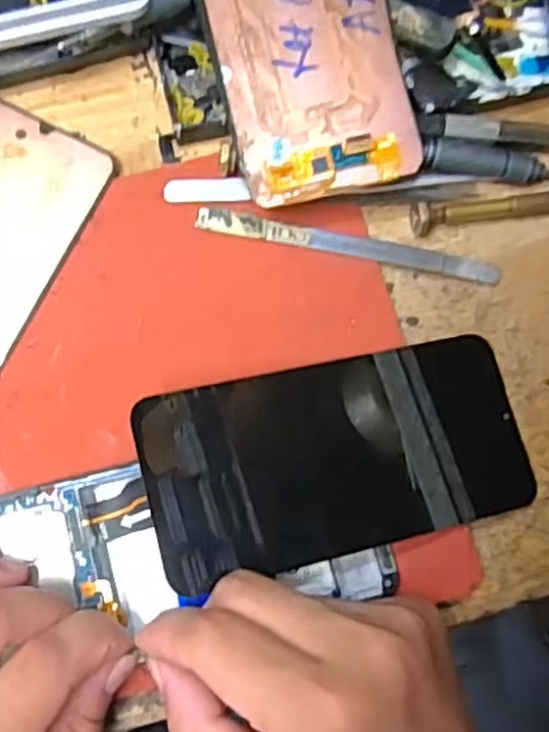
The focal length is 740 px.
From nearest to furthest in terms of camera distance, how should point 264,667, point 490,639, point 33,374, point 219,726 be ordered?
point 264,667, point 219,726, point 33,374, point 490,639

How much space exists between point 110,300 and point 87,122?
83 mm

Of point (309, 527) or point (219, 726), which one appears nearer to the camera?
point (219, 726)

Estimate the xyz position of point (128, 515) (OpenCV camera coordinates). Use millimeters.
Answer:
(-55, 56, 272)

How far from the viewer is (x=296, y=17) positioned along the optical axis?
30.6 cm

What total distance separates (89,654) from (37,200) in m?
0.18

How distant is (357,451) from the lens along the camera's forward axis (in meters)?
0.94

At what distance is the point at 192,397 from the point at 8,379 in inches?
25.80

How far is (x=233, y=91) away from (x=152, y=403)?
0.434 ft

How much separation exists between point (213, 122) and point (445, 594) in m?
0.21

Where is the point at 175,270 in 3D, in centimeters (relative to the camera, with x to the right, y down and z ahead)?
(-4.1, -3.9, 30.4)

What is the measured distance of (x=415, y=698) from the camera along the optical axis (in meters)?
0.22

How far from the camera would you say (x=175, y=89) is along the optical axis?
1.045ft

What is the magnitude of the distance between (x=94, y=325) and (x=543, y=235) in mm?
194

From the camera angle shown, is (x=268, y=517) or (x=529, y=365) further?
(x=268, y=517)

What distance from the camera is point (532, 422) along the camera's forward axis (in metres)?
0.31

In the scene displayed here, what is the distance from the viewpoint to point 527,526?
0.30 metres

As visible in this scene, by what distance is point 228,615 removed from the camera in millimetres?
231

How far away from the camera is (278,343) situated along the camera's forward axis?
0.989ft

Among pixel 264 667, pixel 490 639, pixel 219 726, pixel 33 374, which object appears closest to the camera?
pixel 264 667

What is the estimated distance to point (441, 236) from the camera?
32.8cm

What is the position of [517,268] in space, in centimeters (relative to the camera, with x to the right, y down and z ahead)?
(10.1, -4.1, 32.6)

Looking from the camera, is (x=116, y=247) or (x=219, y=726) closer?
(x=219, y=726)
